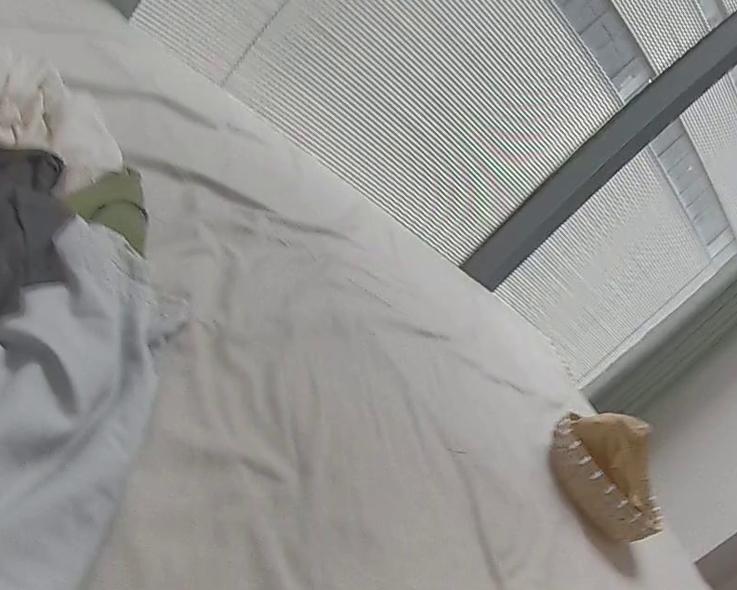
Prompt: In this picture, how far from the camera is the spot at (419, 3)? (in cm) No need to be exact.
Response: 130 cm

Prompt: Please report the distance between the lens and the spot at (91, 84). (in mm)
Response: 669 mm

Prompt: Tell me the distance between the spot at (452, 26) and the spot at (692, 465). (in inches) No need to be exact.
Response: 77 in

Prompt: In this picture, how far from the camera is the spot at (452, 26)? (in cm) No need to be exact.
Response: 134 cm

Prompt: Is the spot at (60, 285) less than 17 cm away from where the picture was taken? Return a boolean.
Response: false

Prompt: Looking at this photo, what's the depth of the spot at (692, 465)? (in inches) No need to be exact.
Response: 67 in

